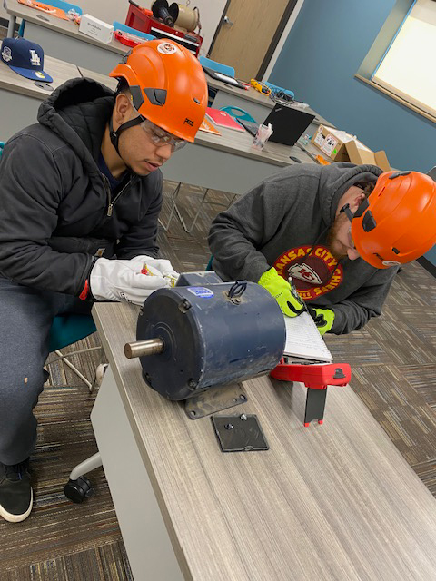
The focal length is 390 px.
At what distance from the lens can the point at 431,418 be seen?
239 centimetres

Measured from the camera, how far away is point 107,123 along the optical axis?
1133 millimetres

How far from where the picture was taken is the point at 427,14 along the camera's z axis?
4.39 meters

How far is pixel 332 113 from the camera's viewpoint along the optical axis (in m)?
5.35

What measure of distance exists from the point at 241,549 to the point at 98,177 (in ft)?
3.14

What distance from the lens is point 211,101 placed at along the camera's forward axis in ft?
10.7

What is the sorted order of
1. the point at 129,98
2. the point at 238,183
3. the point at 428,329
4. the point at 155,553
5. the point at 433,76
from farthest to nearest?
the point at 433,76 > the point at 428,329 > the point at 238,183 > the point at 129,98 > the point at 155,553

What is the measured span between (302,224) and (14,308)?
974 millimetres

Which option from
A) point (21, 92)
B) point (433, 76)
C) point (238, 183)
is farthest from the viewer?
point (433, 76)

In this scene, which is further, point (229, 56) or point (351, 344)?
point (229, 56)

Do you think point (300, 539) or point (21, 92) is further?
point (21, 92)

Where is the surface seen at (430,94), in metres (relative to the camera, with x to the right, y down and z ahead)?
(2.38, -2.20, 4.35)

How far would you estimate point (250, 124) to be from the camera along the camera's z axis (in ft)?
9.17

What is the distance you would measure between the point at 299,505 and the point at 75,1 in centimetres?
569

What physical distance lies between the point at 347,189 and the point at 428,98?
4.07 metres

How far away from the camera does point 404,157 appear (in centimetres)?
445

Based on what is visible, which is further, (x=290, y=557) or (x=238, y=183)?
(x=238, y=183)

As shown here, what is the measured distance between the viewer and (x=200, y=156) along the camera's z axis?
2287mm

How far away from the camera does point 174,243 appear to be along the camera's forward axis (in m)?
2.85

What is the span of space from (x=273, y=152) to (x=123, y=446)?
7.11ft

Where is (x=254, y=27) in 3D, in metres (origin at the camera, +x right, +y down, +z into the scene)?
(0.53, -3.82, 5.62)

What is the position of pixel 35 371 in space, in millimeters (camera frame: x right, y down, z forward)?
(-490, 219, 1042)

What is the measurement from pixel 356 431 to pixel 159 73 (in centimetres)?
100
